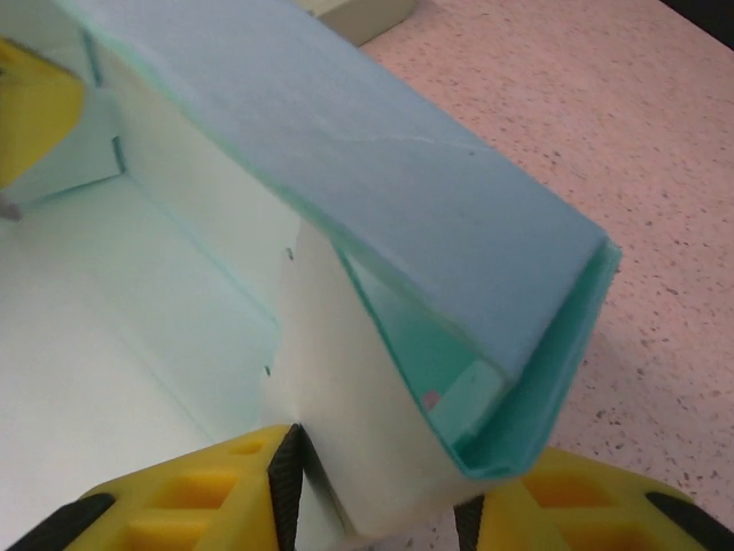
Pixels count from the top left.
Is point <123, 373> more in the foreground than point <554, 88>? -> Yes
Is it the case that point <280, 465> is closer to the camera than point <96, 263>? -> Yes
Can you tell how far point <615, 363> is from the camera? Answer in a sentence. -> Looking through the camera, point <615, 363> is about 23.1 centimetres away.
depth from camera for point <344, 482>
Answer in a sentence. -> Seen from the camera, point <344, 482> lies at a depth of 7.8 centimetres.
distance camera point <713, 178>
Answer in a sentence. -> Point <713, 178> has a depth from the camera of 31.3 centimetres.
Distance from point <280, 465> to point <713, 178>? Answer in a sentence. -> The estimated distance from point <280, 465> to point <713, 178> is 36.5 centimetres.
